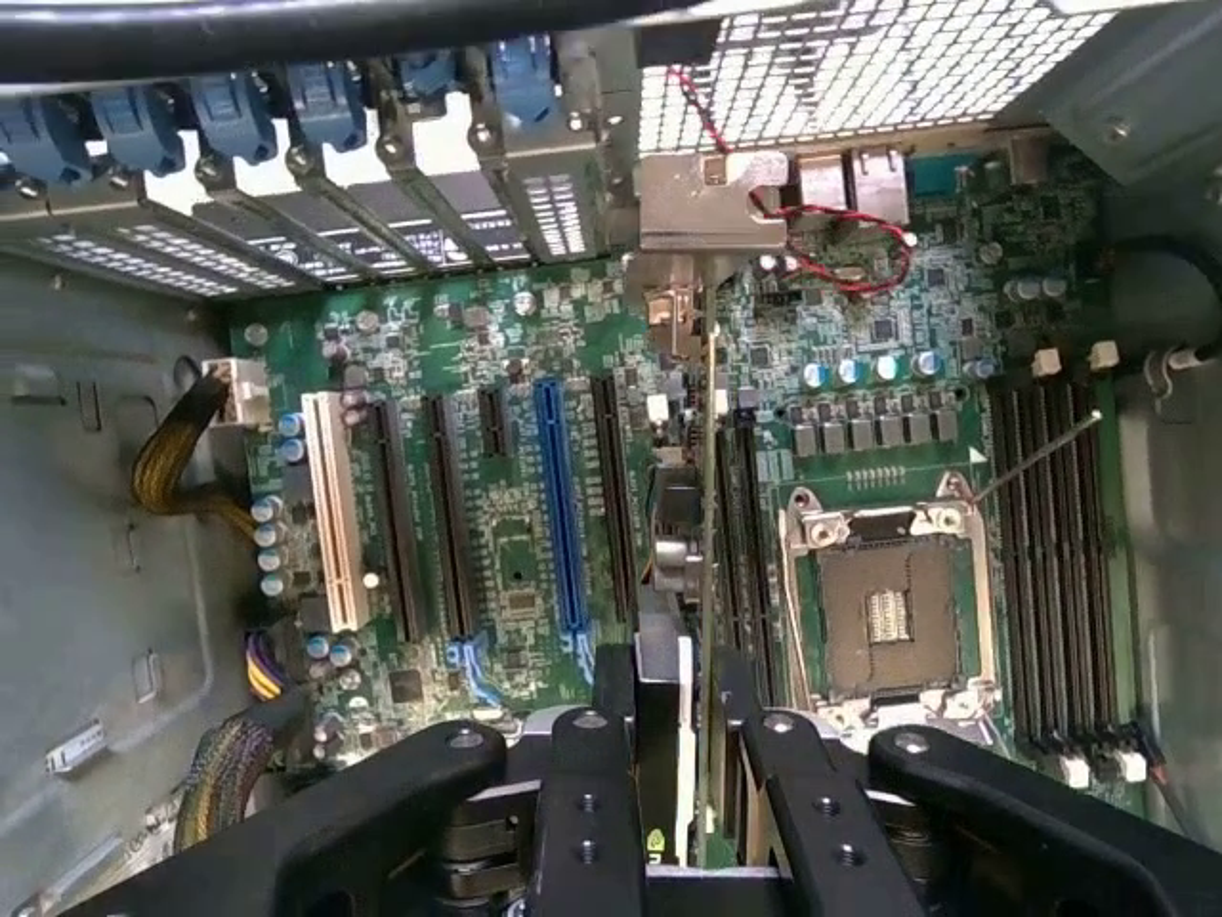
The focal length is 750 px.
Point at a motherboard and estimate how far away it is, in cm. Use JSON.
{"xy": [472, 457], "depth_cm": 27.8}
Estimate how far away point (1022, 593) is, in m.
0.275
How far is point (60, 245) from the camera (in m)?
0.184
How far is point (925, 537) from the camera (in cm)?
27.4
